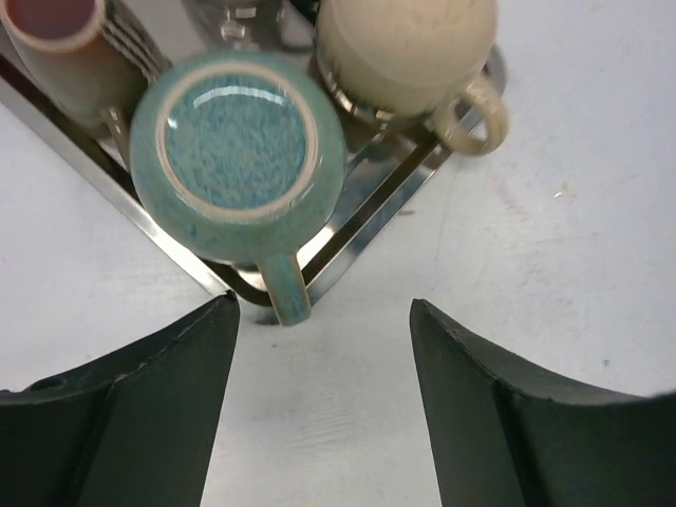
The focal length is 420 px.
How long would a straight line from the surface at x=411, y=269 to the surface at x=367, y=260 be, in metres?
It's about 0.031 metres.
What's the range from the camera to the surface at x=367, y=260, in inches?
10.9 inches.
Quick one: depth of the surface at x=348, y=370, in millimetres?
Somewhere near 268 millimetres.
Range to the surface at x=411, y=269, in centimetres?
Somewhere near 28.0 centimetres.
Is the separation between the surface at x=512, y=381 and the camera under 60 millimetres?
no
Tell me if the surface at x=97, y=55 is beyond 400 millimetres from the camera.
no
